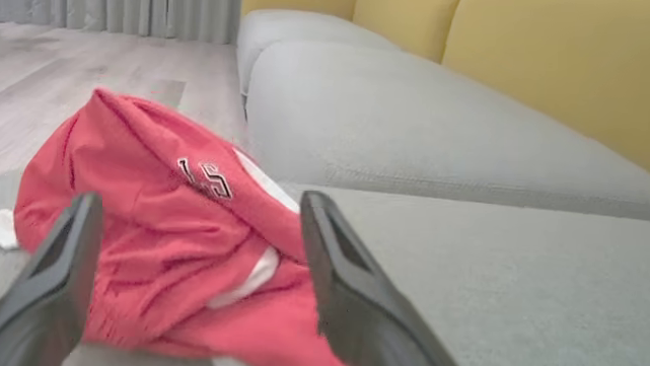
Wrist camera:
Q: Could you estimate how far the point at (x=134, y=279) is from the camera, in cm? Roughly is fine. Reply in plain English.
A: The point at (x=134, y=279) lies at roughly 22 centimetres from the camera.
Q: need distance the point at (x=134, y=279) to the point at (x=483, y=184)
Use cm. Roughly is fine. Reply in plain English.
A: The vector from the point at (x=134, y=279) to the point at (x=483, y=184) has a length of 58 centimetres.
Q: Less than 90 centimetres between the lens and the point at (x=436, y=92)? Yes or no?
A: no
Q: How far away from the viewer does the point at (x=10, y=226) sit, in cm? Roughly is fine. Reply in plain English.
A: By my estimate, the point at (x=10, y=226) is 32 centimetres from the camera.
